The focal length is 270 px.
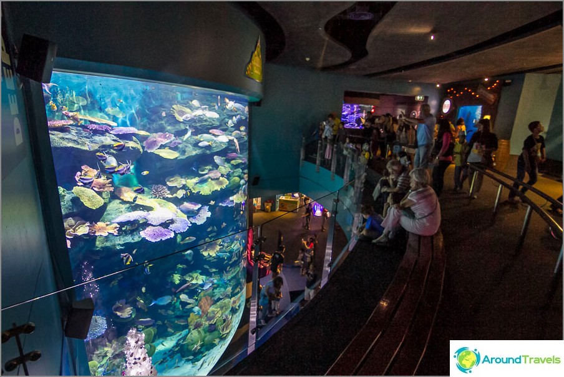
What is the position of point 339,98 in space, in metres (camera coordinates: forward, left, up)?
(12.59, -2.69, 4.25)

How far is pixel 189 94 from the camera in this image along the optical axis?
6824mm

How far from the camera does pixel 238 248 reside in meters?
7.08

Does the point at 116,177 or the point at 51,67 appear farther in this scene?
the point at 116,177

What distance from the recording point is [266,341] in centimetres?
243

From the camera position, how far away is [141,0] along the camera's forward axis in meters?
3.37

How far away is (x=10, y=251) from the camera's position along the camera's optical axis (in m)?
1.67

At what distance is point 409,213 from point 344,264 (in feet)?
3.41

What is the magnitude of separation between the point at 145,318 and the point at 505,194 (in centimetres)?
719

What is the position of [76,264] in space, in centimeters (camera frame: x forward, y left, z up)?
(538, 413, -152)

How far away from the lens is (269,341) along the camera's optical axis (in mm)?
2416

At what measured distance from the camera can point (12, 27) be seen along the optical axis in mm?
2557

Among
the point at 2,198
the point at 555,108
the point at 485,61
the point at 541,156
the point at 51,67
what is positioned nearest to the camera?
the point at 2,198

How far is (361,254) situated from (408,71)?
9.73 metres

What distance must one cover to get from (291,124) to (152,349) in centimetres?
924

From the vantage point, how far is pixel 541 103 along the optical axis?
9.75 meters

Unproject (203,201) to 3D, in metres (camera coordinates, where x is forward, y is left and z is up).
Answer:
(7.73, 2.28, -0.39)

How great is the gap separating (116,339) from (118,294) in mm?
1084

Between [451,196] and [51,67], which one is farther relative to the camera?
[451,196]

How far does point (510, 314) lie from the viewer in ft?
6.98

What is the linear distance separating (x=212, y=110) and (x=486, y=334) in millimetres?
7388

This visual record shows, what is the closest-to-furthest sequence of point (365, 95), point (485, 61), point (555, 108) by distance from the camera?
point (485, 61)
point (555, 108)
point (365, 95)
